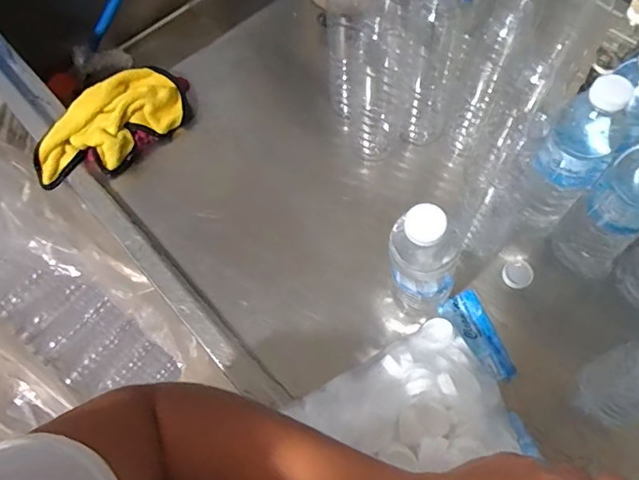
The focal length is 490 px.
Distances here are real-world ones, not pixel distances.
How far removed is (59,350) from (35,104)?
1.349 feet

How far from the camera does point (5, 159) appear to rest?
2.434 ft

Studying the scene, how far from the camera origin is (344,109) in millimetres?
660

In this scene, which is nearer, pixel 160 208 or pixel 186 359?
pixel 160 208

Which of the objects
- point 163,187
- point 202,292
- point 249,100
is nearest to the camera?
point 202,292

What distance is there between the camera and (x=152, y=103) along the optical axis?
644mm

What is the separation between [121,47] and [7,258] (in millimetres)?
607

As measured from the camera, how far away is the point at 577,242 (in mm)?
529

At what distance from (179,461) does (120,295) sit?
2.024ft

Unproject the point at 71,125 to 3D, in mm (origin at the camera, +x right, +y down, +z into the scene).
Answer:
(-316, -146, 628)

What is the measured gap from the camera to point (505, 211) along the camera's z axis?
1.729 ft

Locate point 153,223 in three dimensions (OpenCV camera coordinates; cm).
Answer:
(-19.9, -1.9, 58.9)

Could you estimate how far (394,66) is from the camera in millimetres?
560

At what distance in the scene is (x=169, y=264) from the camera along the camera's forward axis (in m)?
0.571

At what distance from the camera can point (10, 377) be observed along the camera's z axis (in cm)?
76.5

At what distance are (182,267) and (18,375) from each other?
0.417 m

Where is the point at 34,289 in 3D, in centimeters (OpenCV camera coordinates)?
(-47.9, 8.2, 82.9)

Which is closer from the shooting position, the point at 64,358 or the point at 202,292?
the point at 202,292

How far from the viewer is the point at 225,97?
0.709 m

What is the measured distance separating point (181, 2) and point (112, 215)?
80.1cm

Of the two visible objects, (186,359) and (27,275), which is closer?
(186,359)

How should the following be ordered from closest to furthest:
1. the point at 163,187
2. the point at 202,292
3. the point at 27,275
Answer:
the point at 202,292, the point at 163,187, the point at 27,275

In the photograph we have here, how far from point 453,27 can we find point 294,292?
0.344m
